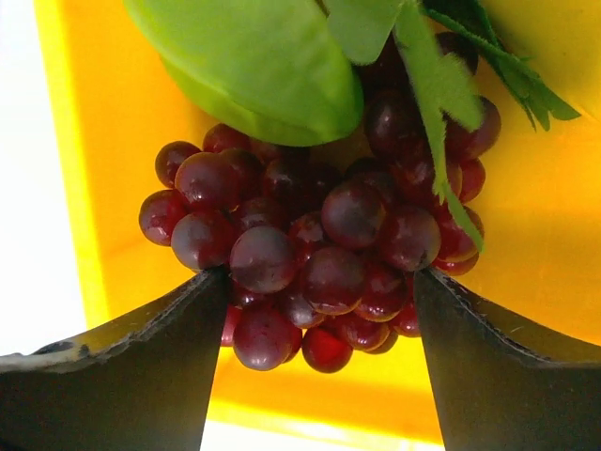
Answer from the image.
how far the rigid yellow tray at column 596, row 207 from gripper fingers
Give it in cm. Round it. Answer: Approximately 11 centimeters
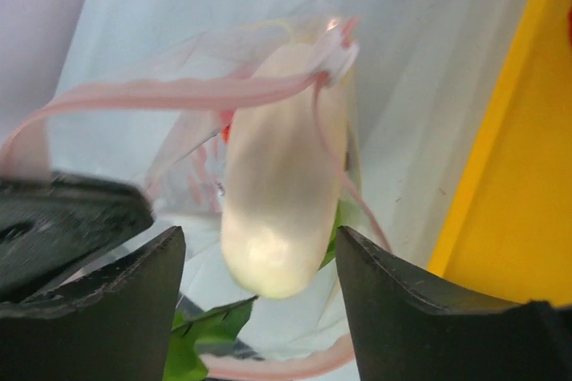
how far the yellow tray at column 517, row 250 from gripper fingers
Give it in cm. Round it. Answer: Approximately 25 centimeters
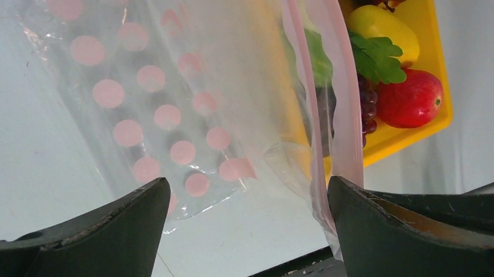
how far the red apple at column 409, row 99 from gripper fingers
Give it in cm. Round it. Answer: Approximately 29 centimeters
